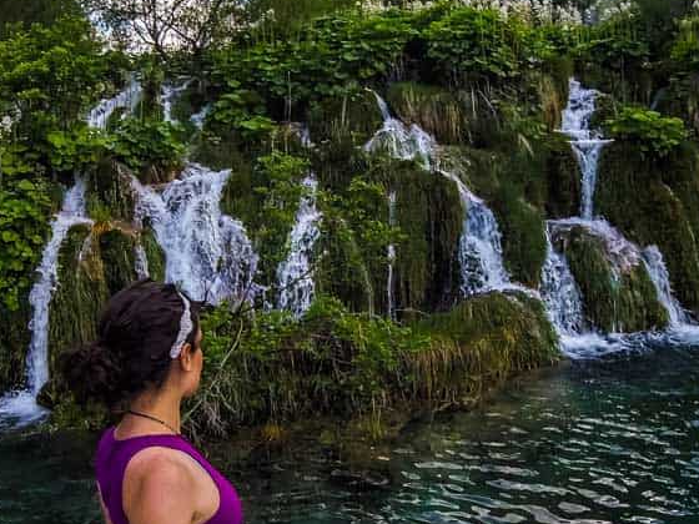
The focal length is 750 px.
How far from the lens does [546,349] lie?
363 inches

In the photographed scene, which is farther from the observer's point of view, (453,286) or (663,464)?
(453,286)

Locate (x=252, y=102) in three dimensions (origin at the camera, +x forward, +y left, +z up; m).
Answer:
(11.77, 1.55, 2.54)

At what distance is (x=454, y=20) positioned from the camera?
43.3 feet

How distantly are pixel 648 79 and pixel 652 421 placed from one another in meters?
8.91

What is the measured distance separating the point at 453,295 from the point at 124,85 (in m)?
6.87

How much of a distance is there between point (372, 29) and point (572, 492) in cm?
902

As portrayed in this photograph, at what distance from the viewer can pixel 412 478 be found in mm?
6559

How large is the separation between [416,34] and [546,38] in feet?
11.1

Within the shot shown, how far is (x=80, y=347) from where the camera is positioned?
172 centimetres

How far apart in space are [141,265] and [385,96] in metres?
5.30

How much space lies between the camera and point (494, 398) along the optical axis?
819cm

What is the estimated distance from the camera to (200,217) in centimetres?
963

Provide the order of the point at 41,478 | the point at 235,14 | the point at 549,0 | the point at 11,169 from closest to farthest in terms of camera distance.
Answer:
the point at 41,478, the point at 11,169, the point at 235,14, the point at 549,0

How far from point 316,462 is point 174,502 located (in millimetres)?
5344

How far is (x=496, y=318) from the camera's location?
29.5 ft

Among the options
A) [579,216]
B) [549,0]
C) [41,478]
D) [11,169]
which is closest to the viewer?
[41,478]

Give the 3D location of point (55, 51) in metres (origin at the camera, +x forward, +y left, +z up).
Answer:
(9.70, 3.92, 2.81)

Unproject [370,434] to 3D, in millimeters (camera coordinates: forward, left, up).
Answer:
(7303, -183, -1621)

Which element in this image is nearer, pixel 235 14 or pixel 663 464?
pixel 663 464

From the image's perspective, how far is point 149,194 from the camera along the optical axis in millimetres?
9829

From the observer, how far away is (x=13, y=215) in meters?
8.80
